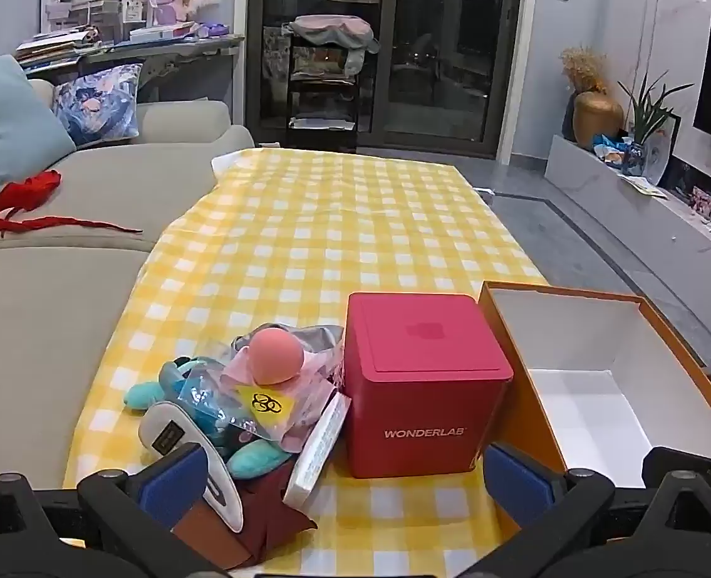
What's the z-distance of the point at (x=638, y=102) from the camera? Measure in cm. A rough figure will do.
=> 195 cm.
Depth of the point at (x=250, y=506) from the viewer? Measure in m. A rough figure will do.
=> 0.33 m.
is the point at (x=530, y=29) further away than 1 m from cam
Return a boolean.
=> True
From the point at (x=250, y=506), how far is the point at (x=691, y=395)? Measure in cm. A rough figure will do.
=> 43 cm.
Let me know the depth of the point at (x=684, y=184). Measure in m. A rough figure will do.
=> 1.85 m.
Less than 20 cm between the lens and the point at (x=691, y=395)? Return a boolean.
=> False
